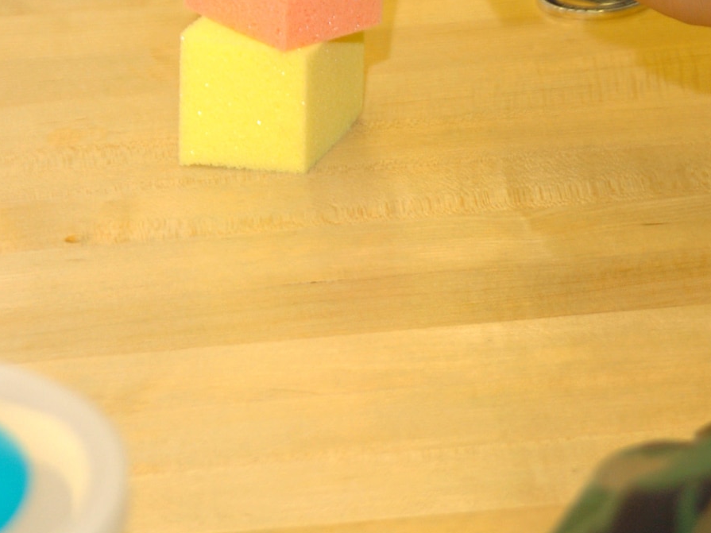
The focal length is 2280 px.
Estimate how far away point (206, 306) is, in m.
0.66
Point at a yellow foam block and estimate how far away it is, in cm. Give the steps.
Location: (264, 98)
Endpoints: (180, 100), (361, 97)
Span in pixels = sqrt((361 - 180)**2 + (100 - 97)**2) = 181 px
Actual span ~ 5.6 cm
Distance = focal length * actual span / span in pixels = 2280 * 5.6 / 181 = 70.5 cm
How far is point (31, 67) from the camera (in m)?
0.75
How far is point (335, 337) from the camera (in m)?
0.65
